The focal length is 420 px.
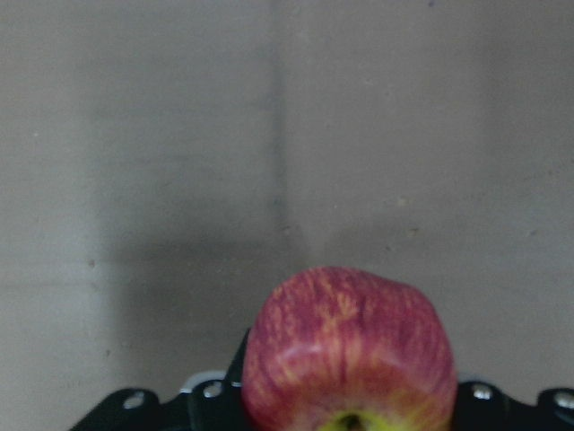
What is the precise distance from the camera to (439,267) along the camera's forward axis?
0.587ft

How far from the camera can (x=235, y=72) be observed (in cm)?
16.8

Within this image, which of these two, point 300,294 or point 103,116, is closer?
point 300,294

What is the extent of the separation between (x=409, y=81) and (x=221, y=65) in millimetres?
75

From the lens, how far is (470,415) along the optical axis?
0.101 metres

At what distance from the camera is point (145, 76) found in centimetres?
16.9

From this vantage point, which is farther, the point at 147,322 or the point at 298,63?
the point at 147,322

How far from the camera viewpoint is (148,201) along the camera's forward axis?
17.9 cm

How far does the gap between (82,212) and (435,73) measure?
0.520 feet

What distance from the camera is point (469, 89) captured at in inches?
6.50

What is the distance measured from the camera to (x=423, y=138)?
0.169m

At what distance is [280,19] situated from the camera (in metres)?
0.164

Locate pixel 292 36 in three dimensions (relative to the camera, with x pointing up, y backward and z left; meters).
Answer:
(0.071, -0.165, 0.001)

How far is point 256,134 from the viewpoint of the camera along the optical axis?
171mm

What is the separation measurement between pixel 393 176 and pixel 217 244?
0.080 meters

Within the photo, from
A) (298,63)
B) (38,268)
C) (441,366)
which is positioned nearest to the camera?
(441,366)

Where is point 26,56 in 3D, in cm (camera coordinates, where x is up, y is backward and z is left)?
(6.5, -17.0, 11.0)

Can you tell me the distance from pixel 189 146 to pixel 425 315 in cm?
11.3

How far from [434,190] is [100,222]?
0.469ft

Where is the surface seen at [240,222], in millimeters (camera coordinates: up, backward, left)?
(-3, -179, 23)

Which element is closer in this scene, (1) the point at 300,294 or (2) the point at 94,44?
(1) the point at 300,294

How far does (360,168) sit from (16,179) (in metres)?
0.147

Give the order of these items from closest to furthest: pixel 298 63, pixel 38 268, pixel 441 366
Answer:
pixel 441 366
pixel 298 63
pixel 38 268
